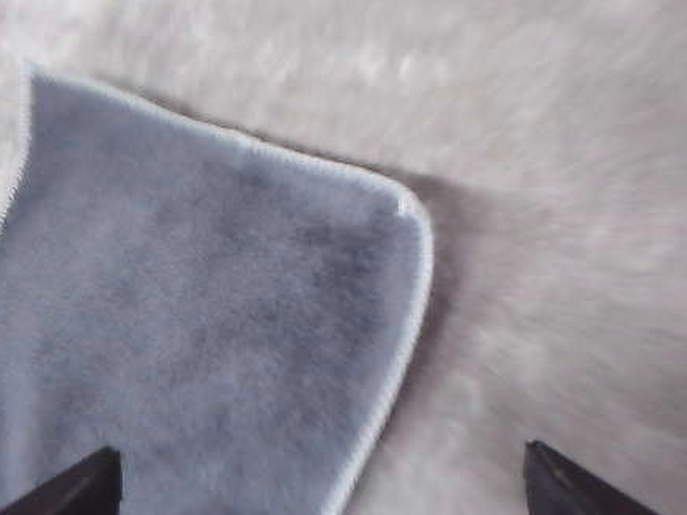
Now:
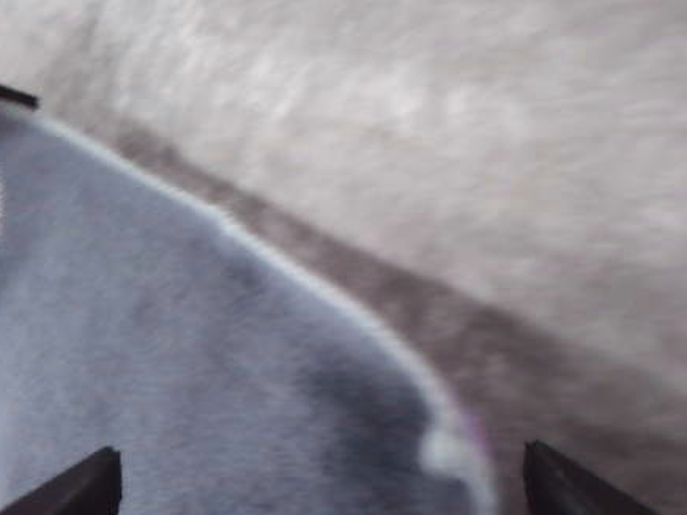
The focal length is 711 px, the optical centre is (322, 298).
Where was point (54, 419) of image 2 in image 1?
[76, 305]
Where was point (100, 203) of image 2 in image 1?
[121, 149]
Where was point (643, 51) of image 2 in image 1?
[514, 31]
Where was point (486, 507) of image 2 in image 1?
[423, 279]
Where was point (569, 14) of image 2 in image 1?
[473, 14]
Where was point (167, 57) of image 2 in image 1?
[184, 47]
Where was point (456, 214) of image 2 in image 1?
[405, 126]
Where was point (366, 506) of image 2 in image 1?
[345, 298]
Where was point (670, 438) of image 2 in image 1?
[526, 220]
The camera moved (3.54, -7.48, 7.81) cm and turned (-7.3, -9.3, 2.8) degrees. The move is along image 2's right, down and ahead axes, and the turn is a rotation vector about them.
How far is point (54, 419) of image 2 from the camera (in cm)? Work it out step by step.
Match in image 1: (76, 305)
Lens distortion: small
Corrected for the turn = (76, 305) rotated by (7.3, 9.3, -2.8) degrees = (197, 224)
Parallax in y = 224 - 419 = -195 px
Pixels from centre = 224 - 298 = -74 px
Depth = (focal length * move down - pixels from centre * move ahead) / parallax = (711 * (-7.48) - (-74) * 7.81) / (-195) = (-5318.28 - (-577.94)) / (-195) = -4740.34 / (-195) = 24.3 cm
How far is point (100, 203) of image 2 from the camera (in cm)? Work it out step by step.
Match in image 1: (121, 149)
Lens distortion: small
Corrected for the turn = (121, 149) rotated by (7.3, 9.3, -2.8) degrees = (227, 65)
Parallax in y = 65 - 203 = -138 px
Pixels from centre = 65 - 298 = -233 px
Depth = (focal length * move down - pixels from centre * move ahead) / parallax = (711 * (-7.48) - (-233) * 7.81) / (-138) = (-5318.28 - (-1819.73)) / (-138) = -3498.55 / (-138) = 25.4 cm
